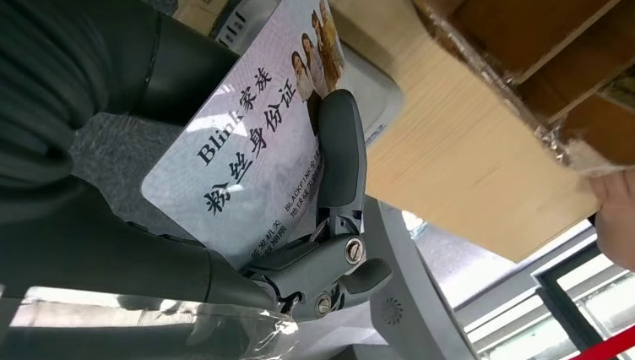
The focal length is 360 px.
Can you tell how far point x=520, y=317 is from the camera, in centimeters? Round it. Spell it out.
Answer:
three hundred thirty-four centimetres
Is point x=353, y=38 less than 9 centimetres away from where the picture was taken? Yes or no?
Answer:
no
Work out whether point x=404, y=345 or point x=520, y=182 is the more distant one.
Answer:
point x=404, y=345
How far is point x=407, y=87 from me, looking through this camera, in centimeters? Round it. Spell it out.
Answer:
twenty-five centimetres
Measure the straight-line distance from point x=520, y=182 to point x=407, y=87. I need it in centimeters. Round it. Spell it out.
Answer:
twenty-three centimetres
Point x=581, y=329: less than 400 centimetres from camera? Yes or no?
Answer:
yes
